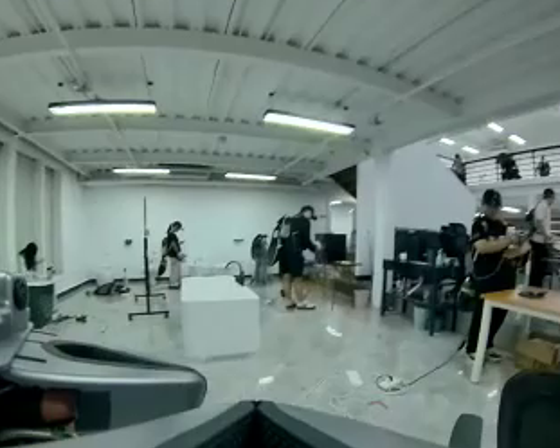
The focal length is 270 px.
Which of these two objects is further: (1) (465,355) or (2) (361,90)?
(2) (361,90)

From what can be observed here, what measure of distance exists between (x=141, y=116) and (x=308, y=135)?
2572 millimetres

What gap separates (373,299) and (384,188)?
6.260 ft

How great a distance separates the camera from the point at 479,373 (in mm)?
1826

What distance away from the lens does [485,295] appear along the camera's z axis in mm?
1945

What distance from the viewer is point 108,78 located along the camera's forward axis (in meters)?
2.55

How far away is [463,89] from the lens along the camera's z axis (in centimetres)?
277.0

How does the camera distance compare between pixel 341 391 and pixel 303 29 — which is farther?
pixel 303 29

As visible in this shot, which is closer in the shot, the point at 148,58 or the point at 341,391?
the point at 341,391

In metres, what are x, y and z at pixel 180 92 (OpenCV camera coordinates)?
(-1.170, -1.628, 3.103)

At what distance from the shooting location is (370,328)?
3300 millimetres

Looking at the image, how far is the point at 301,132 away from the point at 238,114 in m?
1.08

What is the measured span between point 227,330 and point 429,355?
2108mm

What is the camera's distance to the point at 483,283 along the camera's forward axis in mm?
2193

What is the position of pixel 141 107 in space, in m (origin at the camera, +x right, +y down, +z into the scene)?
(-1.446, -1.291, 2.652)

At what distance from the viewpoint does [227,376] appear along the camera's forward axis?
202.8cm

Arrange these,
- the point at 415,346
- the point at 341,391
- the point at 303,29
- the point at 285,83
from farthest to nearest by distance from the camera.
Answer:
1. the point at 285,83
2. the point at 415,346
3. the point at 303,29
4. the point at 341,391

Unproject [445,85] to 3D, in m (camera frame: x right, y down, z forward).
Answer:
(1.882, -1.630, 2.787)

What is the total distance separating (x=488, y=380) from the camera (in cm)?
181.8

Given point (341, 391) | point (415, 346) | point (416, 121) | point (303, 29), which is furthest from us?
point (416, 121)

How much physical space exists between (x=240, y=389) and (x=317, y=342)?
1231 millimetres

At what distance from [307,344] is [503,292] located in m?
2.02

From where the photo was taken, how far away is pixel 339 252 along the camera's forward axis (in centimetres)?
450.1
